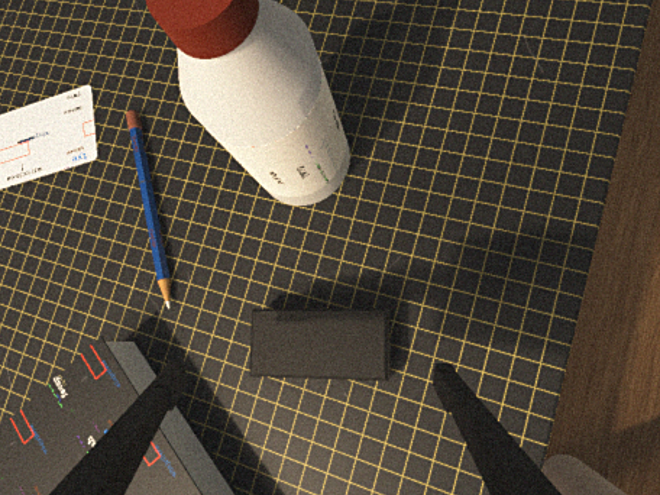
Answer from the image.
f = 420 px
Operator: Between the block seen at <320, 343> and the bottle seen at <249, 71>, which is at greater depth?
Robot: The block
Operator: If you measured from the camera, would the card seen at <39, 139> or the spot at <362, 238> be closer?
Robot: The spot at <362, 238>
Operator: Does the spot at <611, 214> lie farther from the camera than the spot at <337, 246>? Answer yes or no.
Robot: Yes
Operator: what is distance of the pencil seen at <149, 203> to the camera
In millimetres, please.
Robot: Approximately 247 mm
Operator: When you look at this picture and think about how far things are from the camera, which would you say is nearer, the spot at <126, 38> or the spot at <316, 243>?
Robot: The spot at <316, 243>
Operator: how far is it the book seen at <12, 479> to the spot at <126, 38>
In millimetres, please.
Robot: Approximately 268 mm
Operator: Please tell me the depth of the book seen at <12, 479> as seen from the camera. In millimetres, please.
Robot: Approximately 204 mm
